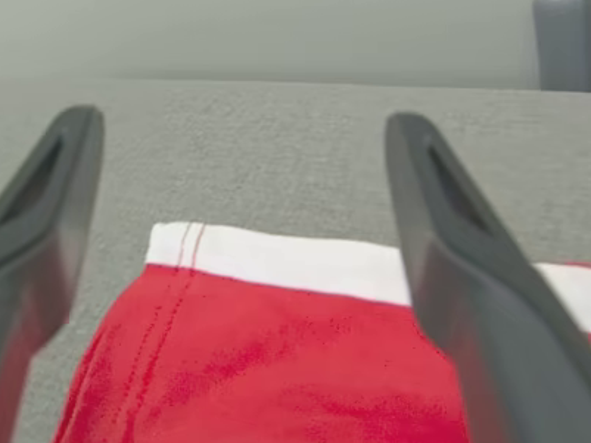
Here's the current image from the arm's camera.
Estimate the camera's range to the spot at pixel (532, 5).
23.1 inches
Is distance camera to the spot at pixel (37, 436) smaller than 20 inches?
yes
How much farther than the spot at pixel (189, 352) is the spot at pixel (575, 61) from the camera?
14.8 inches
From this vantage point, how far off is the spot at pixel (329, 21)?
26.7 inches
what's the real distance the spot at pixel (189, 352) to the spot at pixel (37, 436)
3.3 inches
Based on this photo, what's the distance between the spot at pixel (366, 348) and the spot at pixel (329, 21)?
20.2 inches
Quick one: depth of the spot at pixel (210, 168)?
14.1 inches
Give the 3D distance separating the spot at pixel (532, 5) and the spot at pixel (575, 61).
2.4 inches
